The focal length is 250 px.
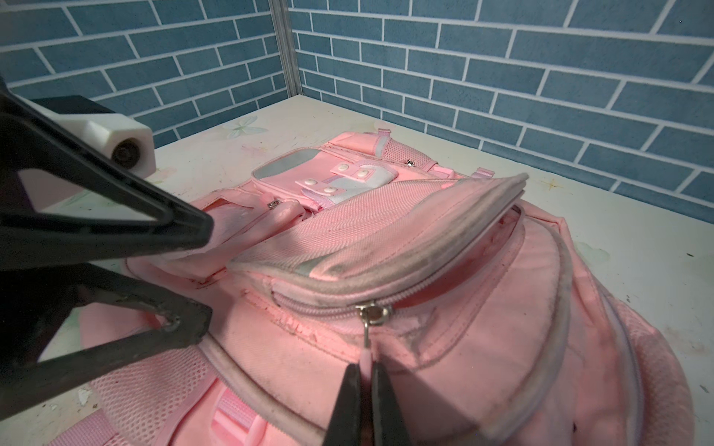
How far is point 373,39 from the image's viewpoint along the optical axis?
535mm

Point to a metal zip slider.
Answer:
[373,310]

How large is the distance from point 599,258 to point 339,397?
36.4 cm

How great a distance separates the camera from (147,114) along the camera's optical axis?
0.535m

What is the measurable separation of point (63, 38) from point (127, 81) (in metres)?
0.085

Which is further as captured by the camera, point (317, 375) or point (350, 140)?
point (350, 140)

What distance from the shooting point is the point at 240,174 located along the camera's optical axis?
0.442 metres

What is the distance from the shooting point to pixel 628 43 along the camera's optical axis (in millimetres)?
318

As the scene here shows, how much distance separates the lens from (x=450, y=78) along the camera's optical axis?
0.477 metres

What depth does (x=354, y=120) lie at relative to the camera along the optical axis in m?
0.587

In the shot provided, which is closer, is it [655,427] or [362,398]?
[362,398]

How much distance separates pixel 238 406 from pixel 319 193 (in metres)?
0.202

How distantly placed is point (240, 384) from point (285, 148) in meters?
0.454

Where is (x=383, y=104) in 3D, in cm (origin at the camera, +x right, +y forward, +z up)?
(4.9, 60.5, 29.0)

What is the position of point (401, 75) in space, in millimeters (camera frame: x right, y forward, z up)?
(81, 537, 317)

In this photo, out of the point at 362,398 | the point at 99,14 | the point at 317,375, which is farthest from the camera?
the point at 99,14

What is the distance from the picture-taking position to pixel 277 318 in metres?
0.144

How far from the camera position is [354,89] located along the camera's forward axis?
2.085ft
